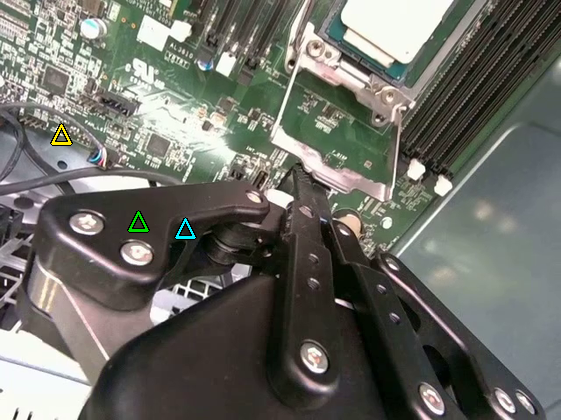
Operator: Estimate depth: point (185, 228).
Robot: 9.0 cm.
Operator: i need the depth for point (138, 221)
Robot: 7.7 cm.
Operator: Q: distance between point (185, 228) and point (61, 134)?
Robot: 14.6 cm.
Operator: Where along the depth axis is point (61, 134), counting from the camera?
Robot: 19.1 cm.
